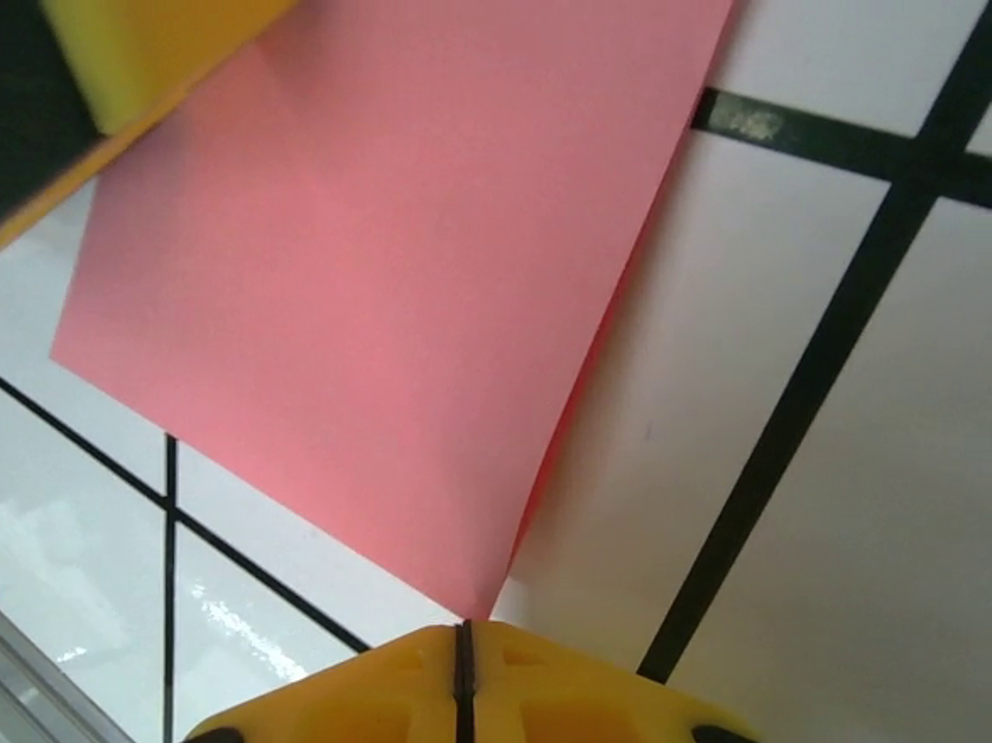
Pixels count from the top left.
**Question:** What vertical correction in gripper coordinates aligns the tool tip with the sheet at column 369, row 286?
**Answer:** up 46 mm

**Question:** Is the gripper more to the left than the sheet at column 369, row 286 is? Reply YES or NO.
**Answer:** NO

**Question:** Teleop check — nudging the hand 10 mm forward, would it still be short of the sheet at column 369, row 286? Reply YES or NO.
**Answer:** YES

